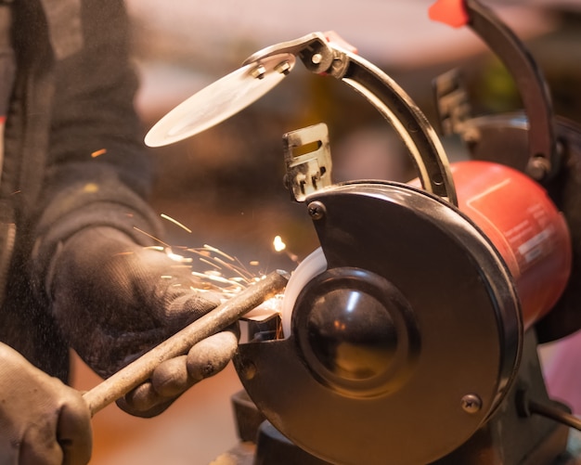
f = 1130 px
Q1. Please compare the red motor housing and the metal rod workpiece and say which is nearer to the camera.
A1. The metal rod workpiece.

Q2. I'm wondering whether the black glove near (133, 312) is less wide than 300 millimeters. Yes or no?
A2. Yes.

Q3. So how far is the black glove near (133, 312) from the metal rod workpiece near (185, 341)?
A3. 96 millimeters.

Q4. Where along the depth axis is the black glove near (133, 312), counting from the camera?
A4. 745 millimeters.

